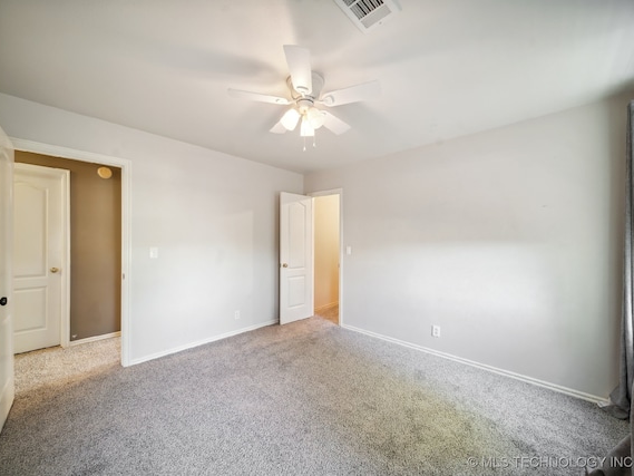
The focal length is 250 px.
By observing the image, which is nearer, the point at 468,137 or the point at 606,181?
the point at 606,181

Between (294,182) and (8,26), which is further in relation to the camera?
(294,182)

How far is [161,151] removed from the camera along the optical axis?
9.16 feet

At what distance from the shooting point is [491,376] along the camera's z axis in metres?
2.48

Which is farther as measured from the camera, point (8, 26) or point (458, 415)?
point (458, 415)

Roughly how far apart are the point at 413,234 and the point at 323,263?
2171mm

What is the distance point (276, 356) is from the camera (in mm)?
2818

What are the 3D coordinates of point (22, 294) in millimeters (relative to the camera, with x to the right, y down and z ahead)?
(-3395, 656, 2843)

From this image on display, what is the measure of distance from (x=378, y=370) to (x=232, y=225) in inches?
98.6

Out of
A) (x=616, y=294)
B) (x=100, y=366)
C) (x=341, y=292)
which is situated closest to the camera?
(x=616, y=294)

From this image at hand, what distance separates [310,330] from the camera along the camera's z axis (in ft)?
12.0

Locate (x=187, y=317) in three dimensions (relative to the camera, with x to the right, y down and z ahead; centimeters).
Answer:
(-156, 96, 301)

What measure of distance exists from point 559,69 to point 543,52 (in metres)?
0.29

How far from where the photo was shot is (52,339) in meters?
3.01

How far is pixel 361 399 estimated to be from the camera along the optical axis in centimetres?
208

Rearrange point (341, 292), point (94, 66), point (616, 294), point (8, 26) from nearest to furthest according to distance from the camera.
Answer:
1. point (8, 26)
2. point (94, 66)
3. point (616, 294)
4. point (341, 292)

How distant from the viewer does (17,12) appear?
125cm

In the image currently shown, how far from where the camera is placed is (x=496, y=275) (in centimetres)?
256

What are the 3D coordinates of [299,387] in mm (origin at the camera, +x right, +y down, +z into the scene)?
(-162, 1328, 2233)

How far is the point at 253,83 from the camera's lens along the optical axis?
1.80m

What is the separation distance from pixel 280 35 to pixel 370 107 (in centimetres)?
101

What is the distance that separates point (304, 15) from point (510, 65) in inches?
54.0

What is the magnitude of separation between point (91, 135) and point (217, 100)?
1381 mm
